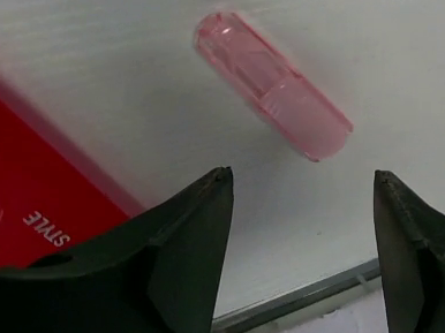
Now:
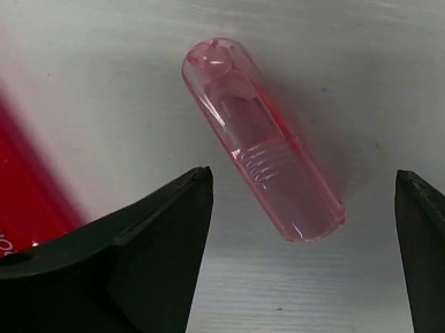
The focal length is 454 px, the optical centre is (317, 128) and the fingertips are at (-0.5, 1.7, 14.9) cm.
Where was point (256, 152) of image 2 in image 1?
[272, 93]
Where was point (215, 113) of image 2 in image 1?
[231, 71]
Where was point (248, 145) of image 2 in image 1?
[264, 89]
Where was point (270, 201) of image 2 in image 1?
[292, 130]
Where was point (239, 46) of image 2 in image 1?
[234, 13]
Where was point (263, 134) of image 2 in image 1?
[275, 77]
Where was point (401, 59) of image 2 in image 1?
out of view
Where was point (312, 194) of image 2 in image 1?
[324, 113]
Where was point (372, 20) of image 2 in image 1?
out of view
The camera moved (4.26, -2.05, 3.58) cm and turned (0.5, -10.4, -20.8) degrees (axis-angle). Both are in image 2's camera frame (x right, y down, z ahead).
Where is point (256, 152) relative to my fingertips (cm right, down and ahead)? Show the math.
Match in image 1: (272, 93)
Lens distortion: small
Corrected for the turn = (272, 93) rotated by (-0.5, 10.4, 20.8) degrees = (368, 98)
Shift in x = 368 - 256 = 112 px
Pixels from centre = 368 - 317 = 51 px
Depth = (focal length * move right - pixels from centre * move ahead) / shift = (454 * 4.26 - 51 * 3.58) / 112 = (1934.04 - 182.58) / 112 = 1751.46 / 112 = 15.6 cm
Right of the camera = (x - centre x) * depth / focal length = (256 - 317) * 15.6 / 454 = -2.1 cm
Down from the camera = (y - centre y) * depth / focal length = (152 - 128) * 15.6 / 454 = 0.8 cm
Offset = (right, down, depth) - fingertips = (-2.1, 0.8, 15.6) - (-0.5, 1.7, 14.9) = (-1.6, -0.9, 0.7) cm
Between the fingers? maybe
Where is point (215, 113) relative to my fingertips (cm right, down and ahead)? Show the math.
Match in image 1: (231, 71)
Lens distortion: small
Corrected for the turn = (231, 71) rotated by (-0.5, 10.4, 20.8) degrees = (337, 64)
Shift in x = 337 - 215 = 122 px
Pixels from centre = 337 - 317 = 20 px
Depth = (focal length * move right - pixels from centre * move ahead) / shift = (454 * 4.26 - 20 * 3.58) / 122 = (1934.04 - 71.6) / 122 = 1862.44 / 122 = 15.3 cm
Right of the camera = (x - centre x) * depth / focal length = (215 - 317) * 15.3 / 454 = -3.4 cm
Down from the camera = (y - centre y) * depth / focal length = (113 - 128) * 15.3 / 454 = -0.5 cm
Offset = (right, down, depth) - fingertips = (-3.4, -0.5, 15.3) - (-0.5, 1.7, 14.9) = (-2.9, -2.2, 0.4) cm
Between the fingers? no
